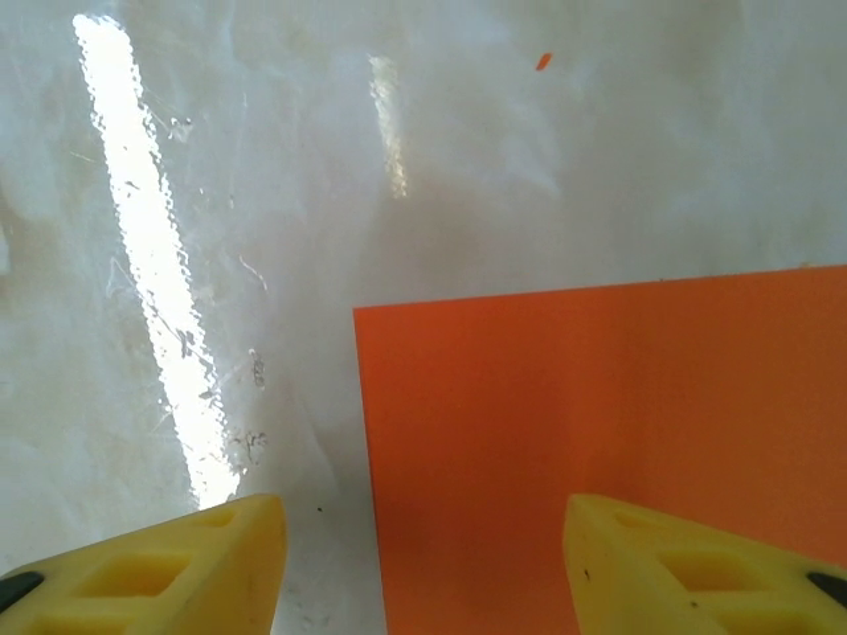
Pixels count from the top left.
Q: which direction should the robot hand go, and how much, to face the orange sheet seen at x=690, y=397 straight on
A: Right by 5.7 centimeters, then up by 0.9 centimeters
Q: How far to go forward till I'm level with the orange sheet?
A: 2.5 centimeters
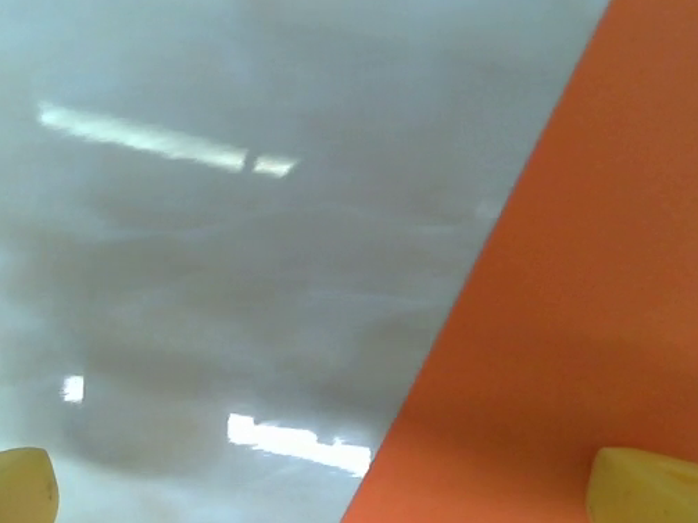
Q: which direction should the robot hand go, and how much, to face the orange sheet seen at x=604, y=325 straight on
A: Right by 4.5 centimeters, then up by 2.6 centimeters
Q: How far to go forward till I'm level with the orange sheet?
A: 0.6 centimeters
